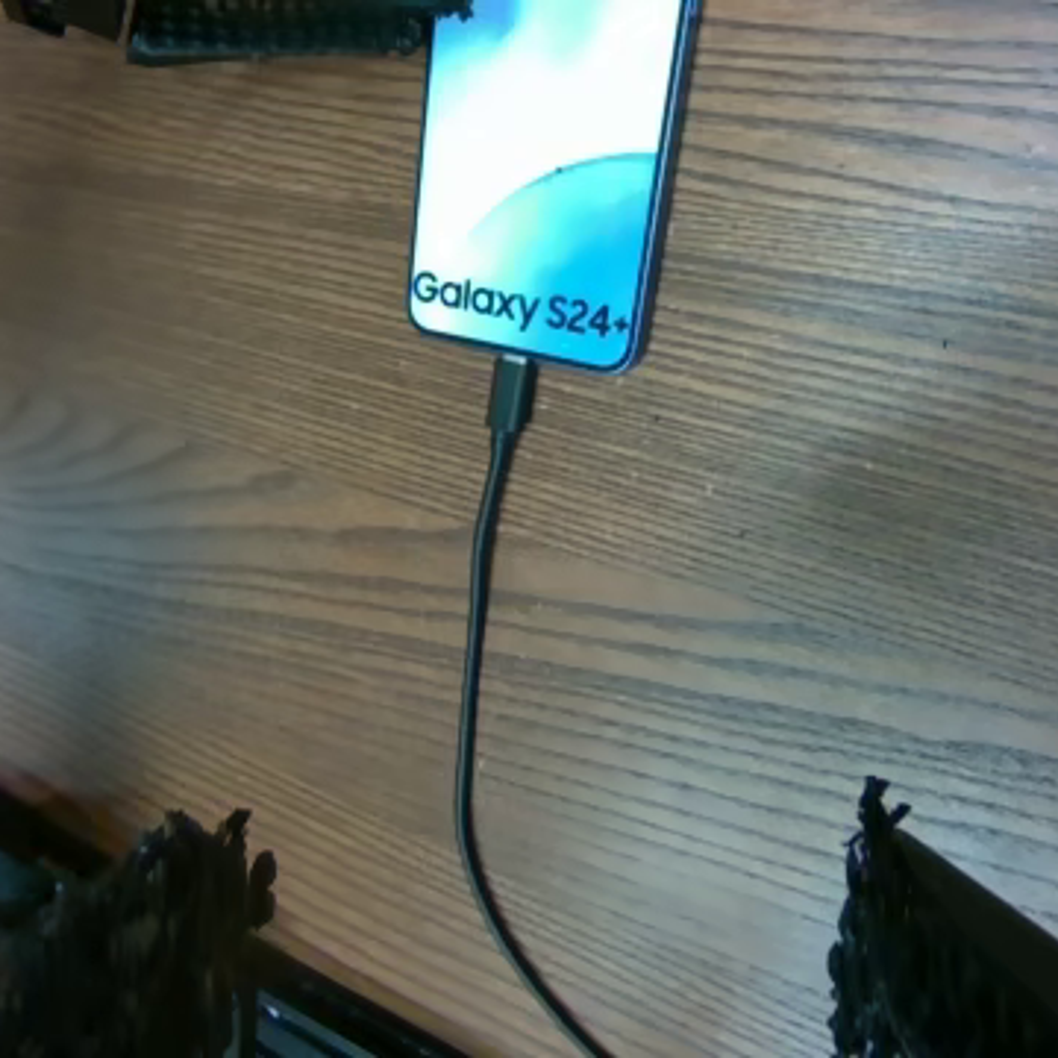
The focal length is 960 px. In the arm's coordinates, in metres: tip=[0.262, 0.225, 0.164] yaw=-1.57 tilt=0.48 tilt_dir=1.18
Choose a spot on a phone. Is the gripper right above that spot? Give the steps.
Phone: at (556, 72)
Spot straight below the gripper: (848, 510)
Offset right in the image ~ -0.081 m
Offset up in the image ~ 0.110 m
Image right, in the arm's axes = (cos(yaw), sin(yaw)) = (cos(-1.57), sin(-1.57)) = (0.001, -1.000)
Image up, in the arm's axes = (-sin(yaw), cos(yaw)) = (1.000, 0.001)
Move = offset right * image right + offset up * image up = -0.081 * (0.001, -1.000) + 0.110 * (1.000, 0.001) = (0.110, 0.081) m
Target = tip + move = (0.262, 0.225) + (0.110, 0.081) = (0.372, 0.306) m
Distance to move = sqrt(0.110**2 + 0.081**2) = 0.137 m
Lined up (within 0.02 m)? 0.137 >= 0.02, so no
